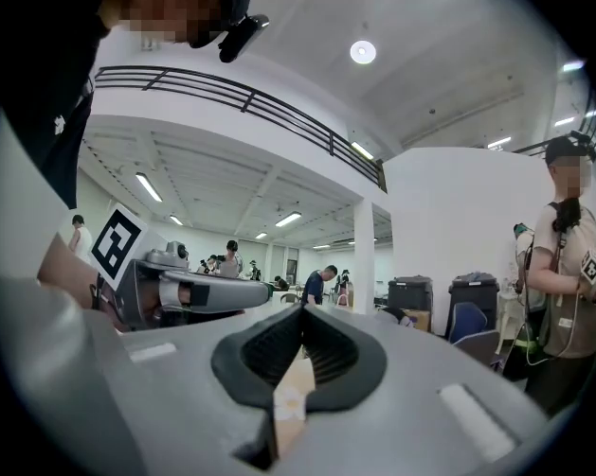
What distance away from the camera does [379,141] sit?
3.501 metres

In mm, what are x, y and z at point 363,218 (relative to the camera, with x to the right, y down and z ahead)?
(1038, -314, 2121)

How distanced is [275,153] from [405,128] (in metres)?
5.614

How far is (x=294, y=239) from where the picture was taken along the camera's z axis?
5494 mm

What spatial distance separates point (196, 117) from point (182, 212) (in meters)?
3.558

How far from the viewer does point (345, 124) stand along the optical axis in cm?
300.1

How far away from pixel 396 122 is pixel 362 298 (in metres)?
5.844

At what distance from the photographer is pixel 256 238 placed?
5566 millimetres

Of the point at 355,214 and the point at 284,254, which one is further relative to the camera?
the point at 284,254

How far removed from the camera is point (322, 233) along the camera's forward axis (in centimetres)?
503.3

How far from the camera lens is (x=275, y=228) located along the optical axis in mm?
4836

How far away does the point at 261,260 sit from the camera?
5640mm

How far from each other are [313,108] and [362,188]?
87.62 inches

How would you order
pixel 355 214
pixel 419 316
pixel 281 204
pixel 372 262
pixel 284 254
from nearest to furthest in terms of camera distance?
pixel 419 316 → pixel 372 262 → pixel 355 214 → pixel 281 204 → pixel 284 254

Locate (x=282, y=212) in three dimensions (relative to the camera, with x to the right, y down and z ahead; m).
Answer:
(-0.388, -0.653, 3.579)

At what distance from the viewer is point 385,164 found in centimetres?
277.4

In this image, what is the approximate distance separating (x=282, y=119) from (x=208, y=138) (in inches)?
47.66

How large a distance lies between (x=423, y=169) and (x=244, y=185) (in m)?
3.376

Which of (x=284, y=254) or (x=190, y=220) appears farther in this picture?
(x=284, y=254)

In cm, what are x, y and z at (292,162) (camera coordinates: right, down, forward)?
(-7.2, -89.3, 155.3)

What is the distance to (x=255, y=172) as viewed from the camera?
2.051 meters

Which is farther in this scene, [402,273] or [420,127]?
[420,127]

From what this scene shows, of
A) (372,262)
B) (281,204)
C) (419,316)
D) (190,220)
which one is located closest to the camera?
(419,316)
